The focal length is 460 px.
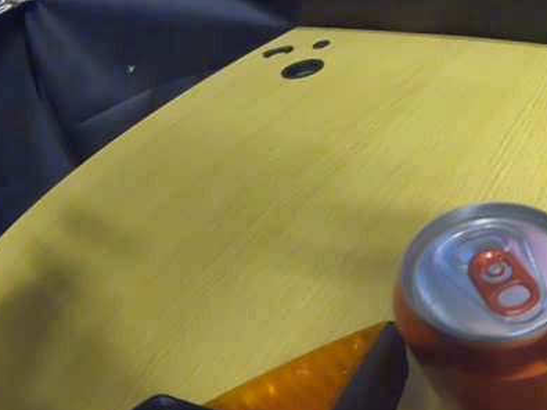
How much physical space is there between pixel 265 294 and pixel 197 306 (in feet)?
0.177

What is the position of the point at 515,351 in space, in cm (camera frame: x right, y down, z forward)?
(5.5, 4.3, 9.3)

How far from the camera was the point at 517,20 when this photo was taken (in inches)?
15.74

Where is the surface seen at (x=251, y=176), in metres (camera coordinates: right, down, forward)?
(-0.020, -0.027, 0.394)

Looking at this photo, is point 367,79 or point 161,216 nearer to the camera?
point 161,216

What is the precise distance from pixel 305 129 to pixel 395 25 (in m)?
0.249

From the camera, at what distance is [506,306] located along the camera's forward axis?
9.7 cm

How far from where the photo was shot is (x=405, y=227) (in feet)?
0.930

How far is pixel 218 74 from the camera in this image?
628mm

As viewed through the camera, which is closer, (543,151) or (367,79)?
(543,151)

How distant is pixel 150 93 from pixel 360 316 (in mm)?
733

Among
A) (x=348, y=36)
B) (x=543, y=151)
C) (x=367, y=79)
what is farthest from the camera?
(x=348, y=36)

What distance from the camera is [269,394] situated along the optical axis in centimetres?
11.7

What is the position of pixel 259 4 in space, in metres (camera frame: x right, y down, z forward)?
(-0.052, -0.345, 0.656)

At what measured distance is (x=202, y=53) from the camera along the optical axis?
2.480ft

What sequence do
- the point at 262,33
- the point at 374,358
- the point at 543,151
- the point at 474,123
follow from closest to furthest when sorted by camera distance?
the point at 374,358
the point at 543,151
the point at 474,123
the point at 262,33

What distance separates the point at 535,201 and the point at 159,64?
2.384 feet

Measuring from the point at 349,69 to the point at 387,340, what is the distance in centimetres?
43.4

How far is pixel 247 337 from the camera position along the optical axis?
0.264m

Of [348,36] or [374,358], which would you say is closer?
[374,358]

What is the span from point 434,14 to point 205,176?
0.349m

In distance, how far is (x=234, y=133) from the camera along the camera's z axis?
46.7cm

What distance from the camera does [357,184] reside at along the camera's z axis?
0.336 m
